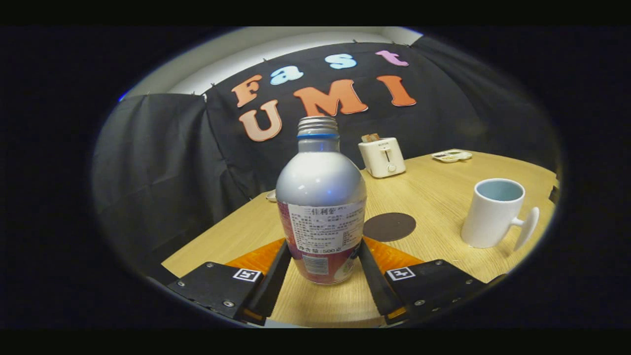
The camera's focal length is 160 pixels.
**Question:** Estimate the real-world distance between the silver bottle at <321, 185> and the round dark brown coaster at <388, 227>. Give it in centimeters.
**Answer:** Straight line: 18.9 centimeters.

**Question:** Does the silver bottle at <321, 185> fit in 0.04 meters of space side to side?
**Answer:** No.

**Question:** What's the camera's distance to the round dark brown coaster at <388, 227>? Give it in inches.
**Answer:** Depth: 8.9 inches.

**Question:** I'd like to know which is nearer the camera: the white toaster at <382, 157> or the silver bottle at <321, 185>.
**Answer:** The silver bottle is the nearer one.

